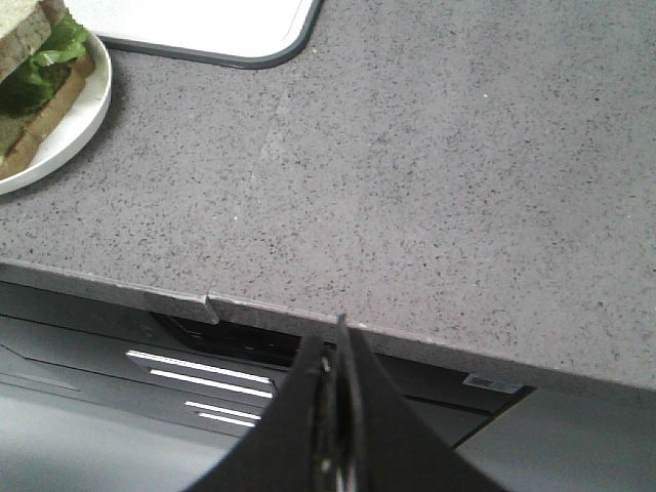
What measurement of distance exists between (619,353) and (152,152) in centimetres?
32.5

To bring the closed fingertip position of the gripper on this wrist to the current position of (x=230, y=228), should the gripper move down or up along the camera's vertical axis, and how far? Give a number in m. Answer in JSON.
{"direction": "up", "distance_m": 0.036}

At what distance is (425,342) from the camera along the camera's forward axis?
29.0cm

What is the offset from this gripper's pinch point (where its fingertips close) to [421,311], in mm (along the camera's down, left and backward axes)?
(14, -54, -182)

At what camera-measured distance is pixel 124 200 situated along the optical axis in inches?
13.57

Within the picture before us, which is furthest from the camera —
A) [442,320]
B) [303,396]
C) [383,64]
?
[383,64]

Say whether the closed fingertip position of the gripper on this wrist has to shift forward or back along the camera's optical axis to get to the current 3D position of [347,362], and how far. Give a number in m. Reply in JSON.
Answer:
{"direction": "back", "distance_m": 0.020}

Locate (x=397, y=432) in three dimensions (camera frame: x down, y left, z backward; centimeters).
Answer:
(2.9, -1.1, -7.4)

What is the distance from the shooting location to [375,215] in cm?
33.4

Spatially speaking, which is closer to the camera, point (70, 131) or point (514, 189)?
point (514, 189)

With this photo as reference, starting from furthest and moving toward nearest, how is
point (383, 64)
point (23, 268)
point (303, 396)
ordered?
point (383, 64)
point (23, 268)
point (303, 396)

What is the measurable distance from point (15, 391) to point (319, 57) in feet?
3.761

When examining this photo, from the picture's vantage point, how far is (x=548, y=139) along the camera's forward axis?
1.195 feet

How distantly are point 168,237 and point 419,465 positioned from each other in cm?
28.9

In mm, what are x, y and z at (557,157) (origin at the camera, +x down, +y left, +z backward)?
(-54, -163, -356)

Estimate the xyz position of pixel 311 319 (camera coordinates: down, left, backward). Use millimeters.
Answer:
(51, 8, -300)

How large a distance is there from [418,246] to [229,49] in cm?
22.7

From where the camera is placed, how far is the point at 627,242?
1.049 ft

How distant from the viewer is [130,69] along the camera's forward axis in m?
0.411

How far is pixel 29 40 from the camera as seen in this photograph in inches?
13.38

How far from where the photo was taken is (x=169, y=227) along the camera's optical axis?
0.333 m

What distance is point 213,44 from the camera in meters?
0.414

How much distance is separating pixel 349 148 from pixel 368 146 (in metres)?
0.014

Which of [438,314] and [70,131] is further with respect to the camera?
[70,131]

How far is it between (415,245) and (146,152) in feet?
0.667

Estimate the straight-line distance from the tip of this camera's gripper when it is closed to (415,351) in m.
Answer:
0.194

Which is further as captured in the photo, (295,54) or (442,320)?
(295,54)
